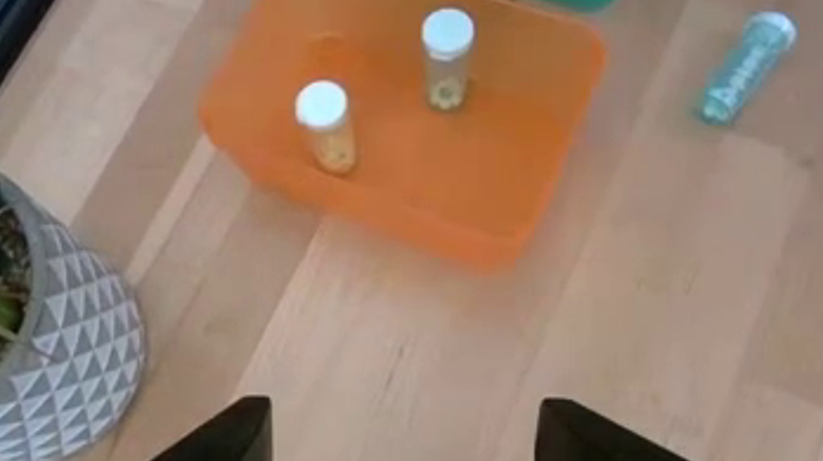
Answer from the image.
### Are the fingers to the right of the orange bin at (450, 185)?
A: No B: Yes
A

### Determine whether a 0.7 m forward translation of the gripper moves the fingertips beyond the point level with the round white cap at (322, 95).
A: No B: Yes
B

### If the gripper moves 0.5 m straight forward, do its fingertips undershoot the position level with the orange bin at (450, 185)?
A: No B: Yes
A

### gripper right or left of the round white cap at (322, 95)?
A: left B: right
B

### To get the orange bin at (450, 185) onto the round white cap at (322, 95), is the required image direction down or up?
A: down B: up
B

